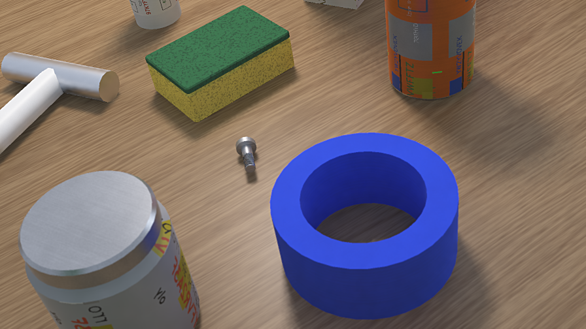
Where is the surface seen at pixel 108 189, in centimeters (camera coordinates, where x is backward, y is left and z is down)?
(-39.9, 10.1, 1.4)

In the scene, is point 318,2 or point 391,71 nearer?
point 391,71

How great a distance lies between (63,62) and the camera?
631mm

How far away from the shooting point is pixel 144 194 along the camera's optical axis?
0.392 m

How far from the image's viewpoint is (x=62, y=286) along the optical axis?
36.7 centimetres

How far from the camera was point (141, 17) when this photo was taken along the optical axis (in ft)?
2.272

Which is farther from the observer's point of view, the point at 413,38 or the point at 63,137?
the point at 63,137

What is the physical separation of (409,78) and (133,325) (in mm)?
283

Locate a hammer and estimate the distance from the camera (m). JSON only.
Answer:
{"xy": [48, 89], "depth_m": 0.614}

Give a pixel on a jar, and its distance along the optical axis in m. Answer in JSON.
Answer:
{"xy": [107, 256], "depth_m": 0.363}

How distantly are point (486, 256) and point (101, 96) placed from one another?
34.1 centimetres

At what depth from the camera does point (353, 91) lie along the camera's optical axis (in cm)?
58.8

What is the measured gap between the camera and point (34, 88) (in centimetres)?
60.8

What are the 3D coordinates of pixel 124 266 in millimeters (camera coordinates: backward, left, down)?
(-368, 85, 51)

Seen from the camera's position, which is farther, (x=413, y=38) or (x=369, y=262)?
(x=413, y=38)

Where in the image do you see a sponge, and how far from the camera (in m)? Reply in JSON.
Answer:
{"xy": [220, 62], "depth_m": 0.579}

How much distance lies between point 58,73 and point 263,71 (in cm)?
17.6

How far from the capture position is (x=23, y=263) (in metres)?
0.500

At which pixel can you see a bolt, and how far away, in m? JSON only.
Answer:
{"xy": [246, 152], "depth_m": 0.534}

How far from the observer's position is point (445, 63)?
21.16 inches

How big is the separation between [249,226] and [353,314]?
105 mm
